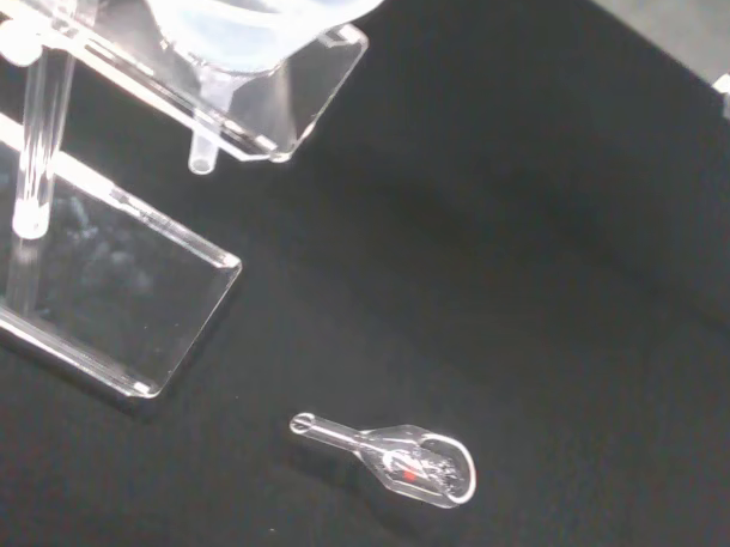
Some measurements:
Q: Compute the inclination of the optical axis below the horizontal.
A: 51°
